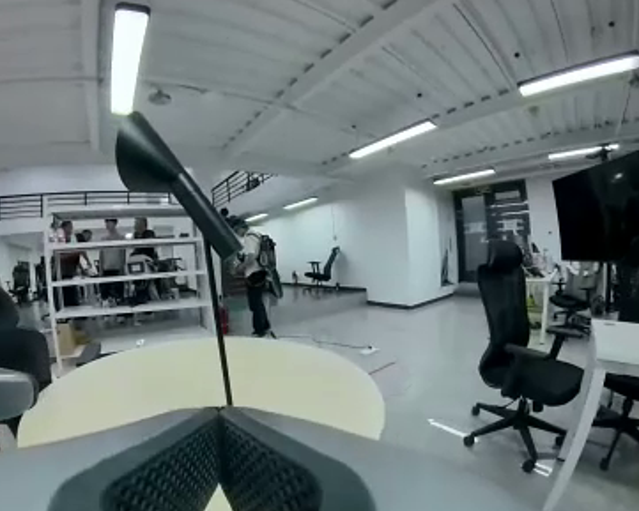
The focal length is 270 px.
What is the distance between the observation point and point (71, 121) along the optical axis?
2.03 meters

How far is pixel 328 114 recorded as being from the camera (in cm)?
343.3

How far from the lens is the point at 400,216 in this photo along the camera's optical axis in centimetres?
557.1

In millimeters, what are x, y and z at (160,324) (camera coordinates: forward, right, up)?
(3495, -2355, -1063)

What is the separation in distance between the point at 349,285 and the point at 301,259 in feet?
4.81

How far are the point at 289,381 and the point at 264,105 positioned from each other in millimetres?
3107

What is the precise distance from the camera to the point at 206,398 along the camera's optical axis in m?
0.63

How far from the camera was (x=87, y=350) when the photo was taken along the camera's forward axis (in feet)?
2.86

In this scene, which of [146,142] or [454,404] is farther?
[454,404]

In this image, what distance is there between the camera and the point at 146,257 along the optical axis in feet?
9.62

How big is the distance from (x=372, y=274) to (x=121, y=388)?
5.73 metres

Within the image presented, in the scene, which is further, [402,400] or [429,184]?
[429,184]

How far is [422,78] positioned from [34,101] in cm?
405.5

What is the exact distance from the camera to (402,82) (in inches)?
112.83

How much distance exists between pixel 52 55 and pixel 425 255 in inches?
257.49

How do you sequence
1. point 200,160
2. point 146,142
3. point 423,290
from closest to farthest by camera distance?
1. point 146,142
2. point 200,160
3. point 423,290

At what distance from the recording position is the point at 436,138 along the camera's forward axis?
443.9 centimetres

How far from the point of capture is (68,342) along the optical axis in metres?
2.04

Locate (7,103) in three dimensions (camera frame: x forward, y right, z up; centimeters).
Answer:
(127.3, -279.5, 163.8)

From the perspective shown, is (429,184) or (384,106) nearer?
(384,106)

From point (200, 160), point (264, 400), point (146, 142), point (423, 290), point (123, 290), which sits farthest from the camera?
point (423, 290)

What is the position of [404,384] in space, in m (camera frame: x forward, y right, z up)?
(2.415, 0.824, -1.142)

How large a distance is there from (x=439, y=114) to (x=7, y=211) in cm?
1016.4
